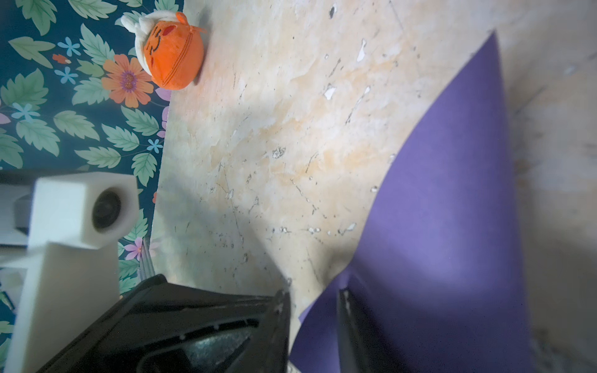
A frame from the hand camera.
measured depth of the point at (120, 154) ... 44.9 centimeters
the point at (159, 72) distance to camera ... 25.6 centimeters
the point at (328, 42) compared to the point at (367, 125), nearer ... the point at (367, 125)
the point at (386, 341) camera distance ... 7.2 centimeters
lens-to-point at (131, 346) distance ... 8.5 centimeters
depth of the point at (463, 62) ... 6.9 centimeters
